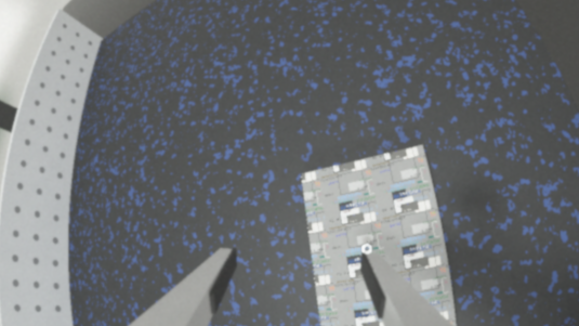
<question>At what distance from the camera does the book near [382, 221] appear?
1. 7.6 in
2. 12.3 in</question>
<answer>2</answer>
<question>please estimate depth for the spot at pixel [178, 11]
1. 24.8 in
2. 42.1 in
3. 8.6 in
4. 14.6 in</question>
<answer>1</answer>
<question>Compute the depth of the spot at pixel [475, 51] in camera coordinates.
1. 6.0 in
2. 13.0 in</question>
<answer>2</answer>
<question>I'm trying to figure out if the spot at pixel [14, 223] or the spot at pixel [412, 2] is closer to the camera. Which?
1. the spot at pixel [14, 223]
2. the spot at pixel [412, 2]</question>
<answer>2</answer>
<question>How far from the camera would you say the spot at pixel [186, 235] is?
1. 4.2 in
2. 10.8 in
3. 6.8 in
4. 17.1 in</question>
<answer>4</answer>
